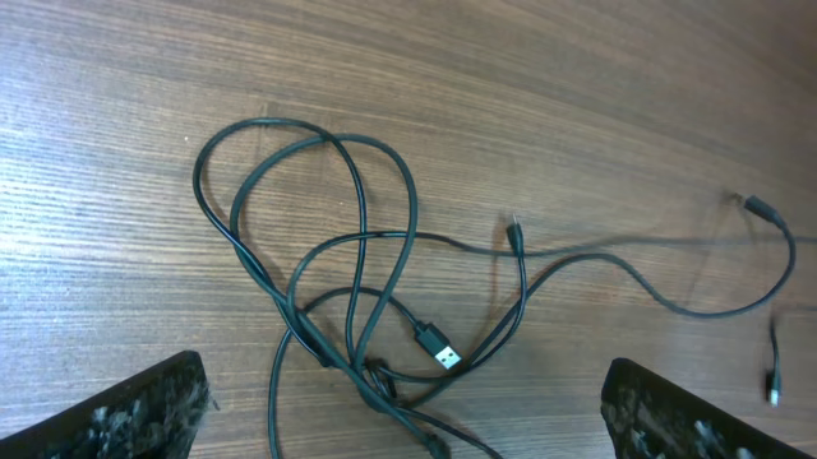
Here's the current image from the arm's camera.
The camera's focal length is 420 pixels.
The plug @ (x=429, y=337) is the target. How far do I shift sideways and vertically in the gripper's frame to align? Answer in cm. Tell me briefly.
Move the gripper 1.3 cm right and 9.7 cm down.

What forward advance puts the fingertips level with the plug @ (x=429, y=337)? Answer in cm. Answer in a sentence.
To be level with the plug @ (x=429, y=337), the gripper must still advance 12.7 cm.

